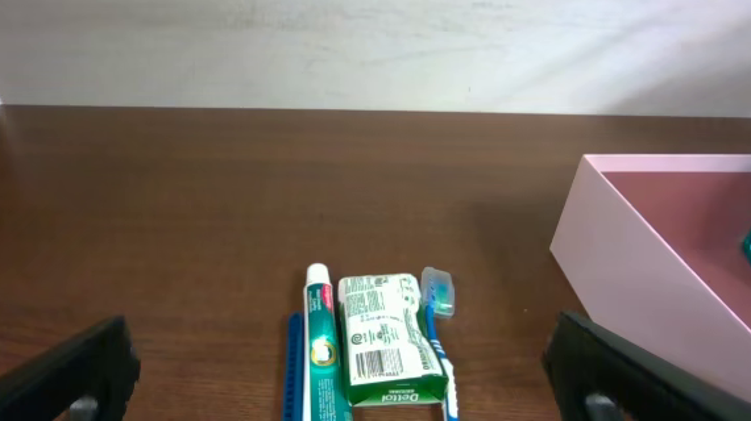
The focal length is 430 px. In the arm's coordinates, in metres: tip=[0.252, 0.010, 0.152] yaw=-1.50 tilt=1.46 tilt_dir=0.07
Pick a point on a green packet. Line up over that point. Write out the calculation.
Green packet: at (394, 375)
Spot straight below the gripper: below the picture
Gap right in the picture ≈ 0.029 m
Gap up in the picture ≈ 0.080 m
Picture right, in the arm's axes = (cos(yaw), sin(yaw)) = (cos(-1.50), sin(-1.50)) = (0.071, -0.997)
Picture up, in the arm's axes = (-sin(yaw), cos(yaw)) = (0.997, 0.071)
Move = gap right · picture right + gap up · picture up = 0.029 · (0.071, -0.997) + 0.080 · (0.997, 0.071) = (0.082, -0.023) m
Target = tip + move = (0.252, 0.010) + (0.082, -0.023) = (0.334, -0.013) m
Distance to move = √(0.082² + (-0.023)²) = 0.085 m
Lined up to begin with (within 0.02 m)? 0.085 ≥ 0.02, so no
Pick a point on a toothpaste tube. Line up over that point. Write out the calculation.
Toothpaste tube: at (324, 401)
Spot straight below the gripper: below the picture
Gap right in the picture ≈ -0.010 m
Gap up in the picture ≈ 0.074 m
Picture right, in the arm's axes = (cos(yaw), sin(yaw)) = (cos(-1.50), sin(-1.50)) = (0.071, -0.997)
Picture up, in the arm's axes = (-sin(yaw), cos(yaw)) = (0.997, 0.071)
Move = gap right · picture right + gap up · picture up = -0.010 · (0.071, -0.997) + 0.074 · (0.997, 0.071) = (0.073, 0.015) m
Target = tip + move = (0.252, 0.010) + (0.073, 0.015) = (0.325, 0.025) m
Distance to move = √(0.073² + 0.015²) = 0.075 m
Lined up to begin with (within 0.02 m)? 0.075 ≥ 0.02, so no
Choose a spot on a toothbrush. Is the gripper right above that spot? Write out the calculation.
Toothbrush: at (436, 280)
Spot straight below the gripper: below the picture
Gap right in the picture ≈ 0.069 m
Gap up in the picture ≈ 0.172 m
Picture right, in the arm's axes = (cos(yaw), sin(yaw)) = (cos(-1.50), sin(-1.50)) = (0.071, -0.997)
Picture up, in the arm's axes = (-sin(yaw), cos(yaw)) = (0.997, 0.071)
Move = gap right · picture right + gap up · picture up = 0.069 · (0.071, -0.997) + 0.172 · (0.997, 0.071) = (0.176, -0.057) m
Target = tip + move = (0.252, 0.010) + (0.176, -0.057) = (0.428, -0.047) m
Distance to move = √(0.176² + (-0.057)²) = 0.185 m
Lined up (within 0.02 m)? 0.185 ≥ 0.02, so no
